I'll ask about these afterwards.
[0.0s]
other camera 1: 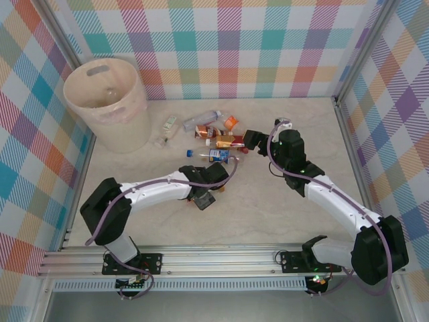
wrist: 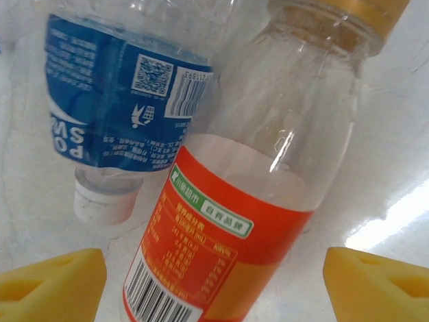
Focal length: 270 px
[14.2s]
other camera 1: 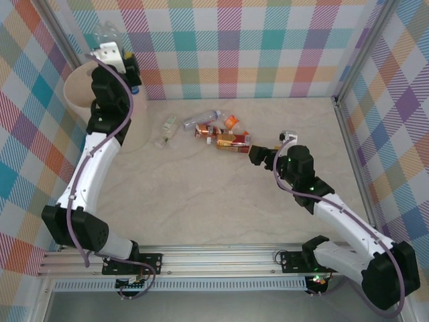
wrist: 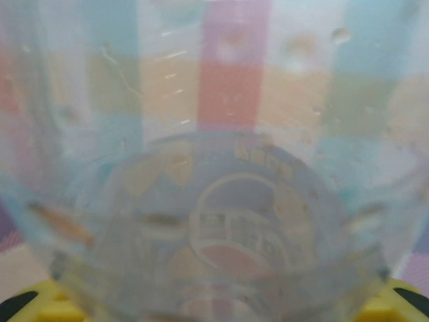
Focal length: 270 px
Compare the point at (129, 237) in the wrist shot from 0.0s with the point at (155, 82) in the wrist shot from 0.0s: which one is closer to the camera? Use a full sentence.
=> Between the point at (155, 82) in the wrist shot from 0.0s and the point at (129, 237) in the wrist shot from 0.0s, the nearer to the camera turns out to be the point at (155, 82) in the wrist shot from 0.0s.
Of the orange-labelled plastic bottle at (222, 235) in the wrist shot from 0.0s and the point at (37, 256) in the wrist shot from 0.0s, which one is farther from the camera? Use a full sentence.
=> Comparing the orange-labelled plastic bottle at (222, 235) in the wrist shot from 0.0s and the point at (37, 256) in the wrist shot from 0.0s, the more distant object is the point at (37, 256) in the wrist shot from 0.0s.
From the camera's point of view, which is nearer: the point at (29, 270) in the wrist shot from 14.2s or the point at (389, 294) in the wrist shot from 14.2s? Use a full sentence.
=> Between the point at (29, 270) in the wrist shot from 14.2s and the point at (389, 294) in the wrist shot from 14.2s, the one closer to the camera is the point at (389, 294) in the wrist shot from 14.2s.
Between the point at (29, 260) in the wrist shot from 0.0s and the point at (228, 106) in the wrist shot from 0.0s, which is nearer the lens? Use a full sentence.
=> In the depth comparison of the point at (228, 106) in the wrist shot from 0.0s and the point at (29, 260) in the wrist shot from 0.0s, the closer one is the point at (228, 106) in the wrist shot from 0.0s.
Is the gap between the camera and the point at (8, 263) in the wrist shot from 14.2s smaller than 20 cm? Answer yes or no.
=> No
